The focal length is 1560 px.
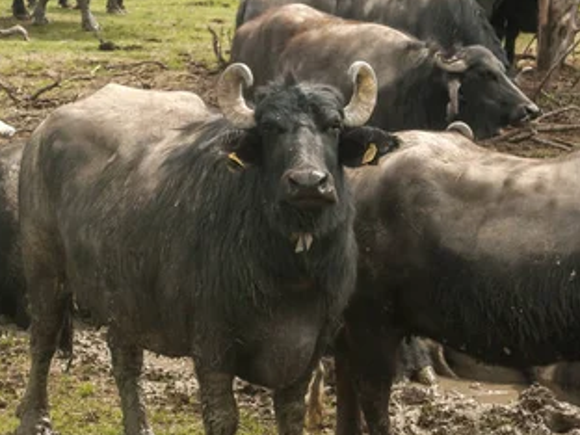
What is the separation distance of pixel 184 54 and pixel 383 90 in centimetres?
875

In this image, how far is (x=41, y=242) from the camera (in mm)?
8319

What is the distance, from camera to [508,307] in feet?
24.1

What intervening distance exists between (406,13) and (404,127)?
8.18 feet

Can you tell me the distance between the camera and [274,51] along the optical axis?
12.8 m

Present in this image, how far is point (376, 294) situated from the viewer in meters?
7.63

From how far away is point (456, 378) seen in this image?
9889 millimetres

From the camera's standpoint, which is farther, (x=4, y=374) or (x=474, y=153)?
(x=4, y=374)

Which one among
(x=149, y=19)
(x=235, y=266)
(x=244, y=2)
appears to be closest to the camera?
(x=235, y=266)

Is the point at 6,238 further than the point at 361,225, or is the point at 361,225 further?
the point at 6,238

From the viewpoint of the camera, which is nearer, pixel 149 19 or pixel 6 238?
pixel 6 238

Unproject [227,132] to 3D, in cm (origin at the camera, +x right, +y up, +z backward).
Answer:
(-27, 37, -686)

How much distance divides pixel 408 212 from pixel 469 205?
0.30 metres

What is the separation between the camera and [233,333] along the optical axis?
276 inches

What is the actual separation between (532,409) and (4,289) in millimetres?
3906

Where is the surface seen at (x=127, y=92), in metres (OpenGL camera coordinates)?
(-0.89, 0.69, -8.53)

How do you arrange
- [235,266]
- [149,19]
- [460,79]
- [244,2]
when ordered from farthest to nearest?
[149,19], [244,2], [460,79], [235,266]

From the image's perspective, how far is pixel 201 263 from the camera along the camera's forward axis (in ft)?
23.2

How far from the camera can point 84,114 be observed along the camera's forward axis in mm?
8211

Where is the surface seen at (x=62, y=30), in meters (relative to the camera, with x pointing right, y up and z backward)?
(-3.34, 2.74, -22.88)

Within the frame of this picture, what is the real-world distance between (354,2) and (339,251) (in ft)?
26.0

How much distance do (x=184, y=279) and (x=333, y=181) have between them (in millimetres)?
966

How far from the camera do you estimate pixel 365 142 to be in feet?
22.5
